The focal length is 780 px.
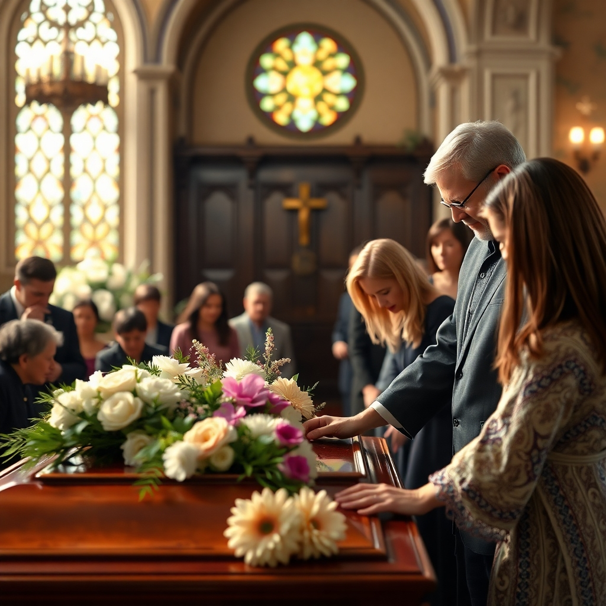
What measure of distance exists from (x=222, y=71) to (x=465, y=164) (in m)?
7.99

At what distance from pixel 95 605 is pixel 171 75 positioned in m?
8.14

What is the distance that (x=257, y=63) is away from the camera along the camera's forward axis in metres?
9.68

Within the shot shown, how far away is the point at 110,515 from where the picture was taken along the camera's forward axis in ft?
4.70

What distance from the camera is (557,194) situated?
1.55 meters

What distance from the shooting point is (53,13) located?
9336mm

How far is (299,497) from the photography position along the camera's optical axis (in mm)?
1370

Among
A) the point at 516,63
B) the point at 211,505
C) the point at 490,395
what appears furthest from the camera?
the point at 516,63

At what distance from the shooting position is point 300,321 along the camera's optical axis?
31.3ft

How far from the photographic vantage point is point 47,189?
934 centimetres

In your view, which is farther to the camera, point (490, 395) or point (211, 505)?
point (490, 395)

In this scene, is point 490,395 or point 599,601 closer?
point 599,601

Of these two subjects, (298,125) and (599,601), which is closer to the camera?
(599,601)

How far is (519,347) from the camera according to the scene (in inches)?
59.7

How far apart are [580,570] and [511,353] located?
1.56ft

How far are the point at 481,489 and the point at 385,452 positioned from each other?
627 millimetres

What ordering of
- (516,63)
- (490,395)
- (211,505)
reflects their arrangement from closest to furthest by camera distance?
(211,505)
(490,395)
(516,63)

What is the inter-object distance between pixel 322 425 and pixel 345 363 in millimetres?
4449

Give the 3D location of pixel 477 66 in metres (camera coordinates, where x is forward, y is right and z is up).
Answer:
(8.48, 1.89, 2.56)

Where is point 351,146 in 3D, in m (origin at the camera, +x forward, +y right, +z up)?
(9.38, 0.58, 1.87)

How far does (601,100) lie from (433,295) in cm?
648

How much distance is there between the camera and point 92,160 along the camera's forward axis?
930 centimetres

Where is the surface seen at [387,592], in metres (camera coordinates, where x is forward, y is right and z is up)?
(1.26, 0.14, -0.47)
